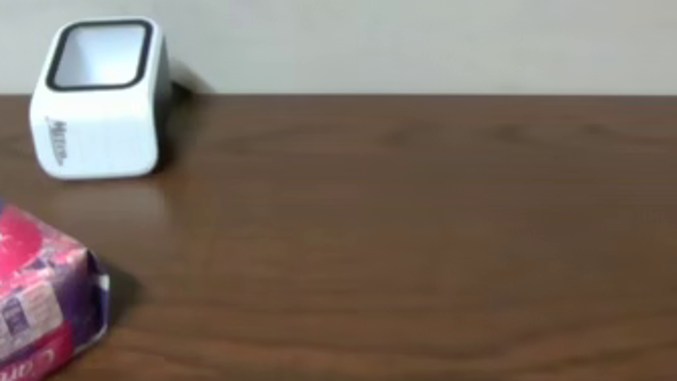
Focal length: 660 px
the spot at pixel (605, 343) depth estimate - 0.333 metres
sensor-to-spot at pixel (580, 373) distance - 0.316 metres
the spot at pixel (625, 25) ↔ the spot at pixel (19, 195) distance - 0.508 metres
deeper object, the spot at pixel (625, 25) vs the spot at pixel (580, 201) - the spot at pixel (625, 25)
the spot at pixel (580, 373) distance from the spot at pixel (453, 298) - 0.079 metres
